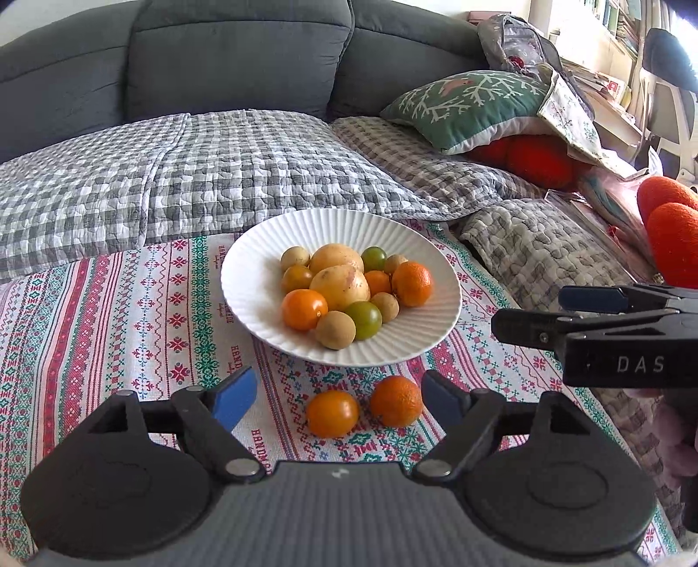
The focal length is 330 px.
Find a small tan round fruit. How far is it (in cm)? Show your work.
Pixel: (335, 331)
Endpoints: (322, 317), (349, 344)
Size in pixels = √((349 - 322)² + (344 - 317)²) = 38 px
Actual size ≈ 2.6 cm
Depth = focal length × actual size / size in pixels = 330 × 2.6 / 38 = 22.6 cm
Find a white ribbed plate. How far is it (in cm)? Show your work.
Pixel: (251, 274)
Endpoints: (221, 277), (460, 297)
Size in pixels = √((460 - 221)² + (297 - 277)²) = 240 px
Actual size ≈ 20.6 cm
Depth = focal length × actual size / size in pixels = 330 × 20.6 / 240 = 28.3 cm
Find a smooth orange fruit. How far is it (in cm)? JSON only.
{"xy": [330, 412], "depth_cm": 20.2}
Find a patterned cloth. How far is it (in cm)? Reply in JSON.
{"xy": [144, 319], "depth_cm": 25.5}
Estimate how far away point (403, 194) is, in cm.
41.2
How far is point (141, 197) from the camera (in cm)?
31.7
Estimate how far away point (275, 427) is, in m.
0.213
